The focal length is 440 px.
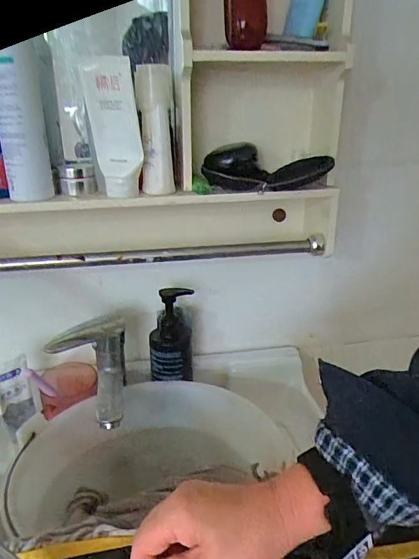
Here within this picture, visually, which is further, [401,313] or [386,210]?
[401,313]

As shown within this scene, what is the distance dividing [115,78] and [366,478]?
42.5cm

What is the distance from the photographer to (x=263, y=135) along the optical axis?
0.749 meters

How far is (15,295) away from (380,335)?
0.616 meters

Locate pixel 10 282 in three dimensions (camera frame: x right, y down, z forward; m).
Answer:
(-0.277, 0.004, 0.615)

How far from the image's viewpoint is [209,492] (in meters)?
0.311

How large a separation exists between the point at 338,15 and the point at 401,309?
19.31 inches

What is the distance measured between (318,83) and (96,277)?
0.417 metres

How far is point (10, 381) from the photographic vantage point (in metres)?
0.572

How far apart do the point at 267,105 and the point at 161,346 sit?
380mm

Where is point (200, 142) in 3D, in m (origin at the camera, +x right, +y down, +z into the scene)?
(-0.016, -0.237, 0.770)

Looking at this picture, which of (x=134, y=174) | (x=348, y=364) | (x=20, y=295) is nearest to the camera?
(x=134, y=174)

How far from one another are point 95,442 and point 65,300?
203 millimetres

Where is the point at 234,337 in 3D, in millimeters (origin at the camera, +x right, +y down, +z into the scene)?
(41, 94, 720)

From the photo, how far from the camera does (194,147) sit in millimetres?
784

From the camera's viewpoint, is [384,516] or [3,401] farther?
[3,401]

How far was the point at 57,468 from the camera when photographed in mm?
554

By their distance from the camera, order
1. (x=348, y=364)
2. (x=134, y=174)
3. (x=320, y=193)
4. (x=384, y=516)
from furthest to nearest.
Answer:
(x=348, y=364) → (x=320, y=193) → (x=134, y=174) → (x=384, y=516)

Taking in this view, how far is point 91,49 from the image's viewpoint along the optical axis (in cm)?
50.4

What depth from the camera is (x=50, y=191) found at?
0.504 meters

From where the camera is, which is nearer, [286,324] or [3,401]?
[3,401]

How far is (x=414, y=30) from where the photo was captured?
0.627 meters

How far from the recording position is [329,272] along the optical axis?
71.5cm
